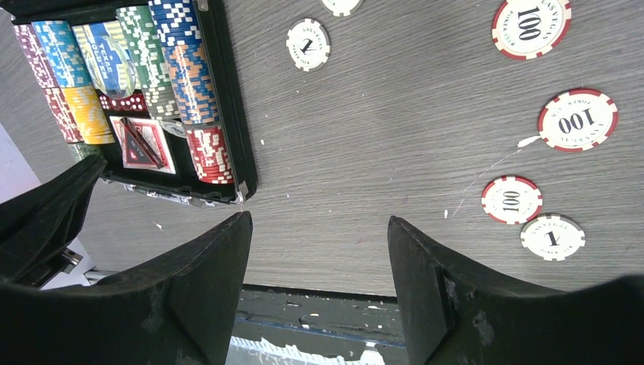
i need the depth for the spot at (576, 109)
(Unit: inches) Around 7.9 in.
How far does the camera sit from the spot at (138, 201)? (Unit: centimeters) About 49.9 cm from the camera.
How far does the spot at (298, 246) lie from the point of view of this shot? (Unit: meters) It's 0.377 m away.
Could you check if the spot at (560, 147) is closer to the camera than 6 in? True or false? False
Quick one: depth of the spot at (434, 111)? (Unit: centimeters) 24.3 cm.
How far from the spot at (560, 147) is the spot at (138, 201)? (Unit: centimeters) That's roughly 52.6 cm.
